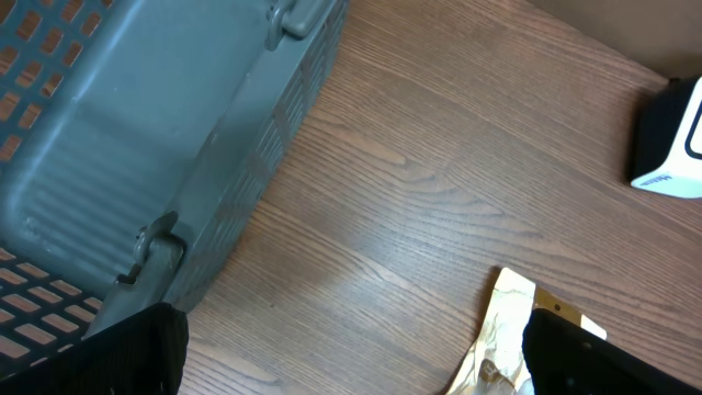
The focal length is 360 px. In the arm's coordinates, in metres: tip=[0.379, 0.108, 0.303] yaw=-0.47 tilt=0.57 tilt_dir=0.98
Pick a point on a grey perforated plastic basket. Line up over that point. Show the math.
Grey perforated plastic basket: at (159, 89)
Spot straight below the gripper: (329, 257)
Gap right in the picture ~ -0.196 m
Gap up in the picture ~ 0.187 m
Picture right, in the arm's axes = (cos(yaw), sin(yaw)) = (cos(-0.47), sin(-0.47)) = (0.892, -0.453)
Picture up, in the arm's axes = (-sin(yaw), cos(yaw)) = (0.453, 0.892)
Move = gap right * picture right + gap up * picture up = -0.196 * (0.892, -0.453) + 0.187 * (0.453, 0.892) = (-0.090, 0.256) m
New position = tip + move = (0.379, 0.108) + (-0.090, 0.256) = (0.289, 0.364) m
Length of the move = sqrt((-0.090)**2 + 0.256**2) = 0.271 m
Lined up to begin with (within 0.02 m)? 0.271 >= 0.02, so no
